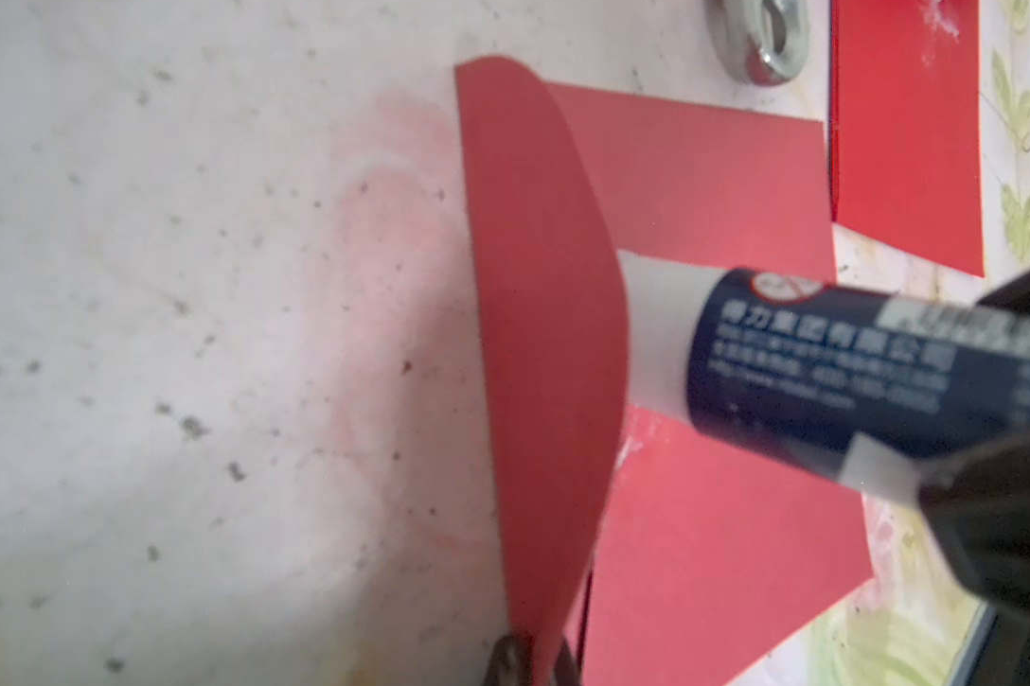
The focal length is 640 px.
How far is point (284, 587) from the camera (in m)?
0.078
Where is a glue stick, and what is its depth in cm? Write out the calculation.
Position in the image: (842, 380)
Endpoints: (908, 503), (940, 304)
Apparent size = sqrt((940 - 908)**2 + (503 - 304)**2) = 202 px
Physical size ~ 2.3 cm
Distance from the camera = focal length * physical size / apparent size = 640 * 2.3 / 202 = 7.3 cm
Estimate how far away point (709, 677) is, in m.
0.129
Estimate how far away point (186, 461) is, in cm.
7.2
